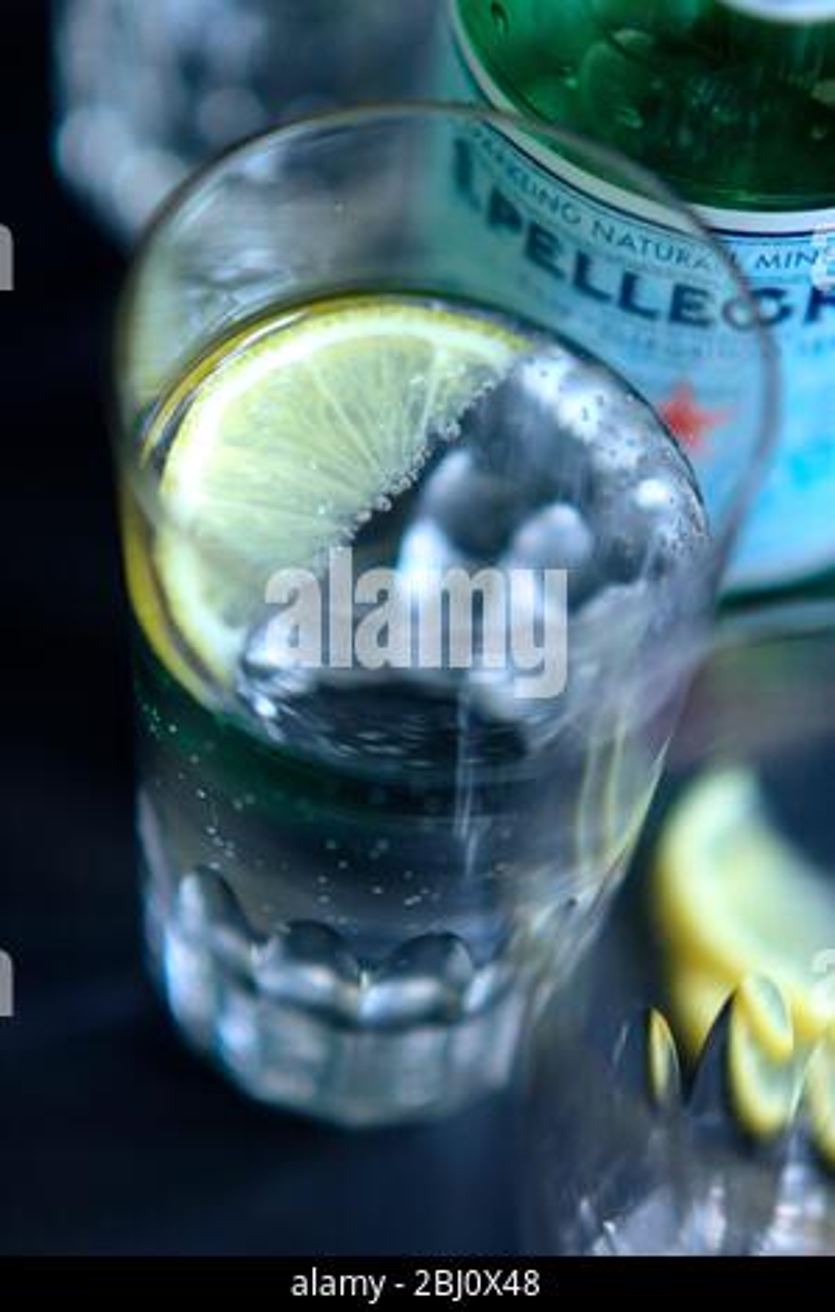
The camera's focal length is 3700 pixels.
How much jaw opening does the glass rim near (515, 129) require?
7.2 centimetres
What width must the gripper clear to close on the drinking glass near (420, 475)?
Looks like 7.2 centimetres.
Before I go further, how long is the drinking glass near (420, 475)?
It measures roughly 12.6 centimetres.
Need the glass base near (316, 1028)'s length.
I make the glass base near (316, 1028) about 5.0 centimetres.
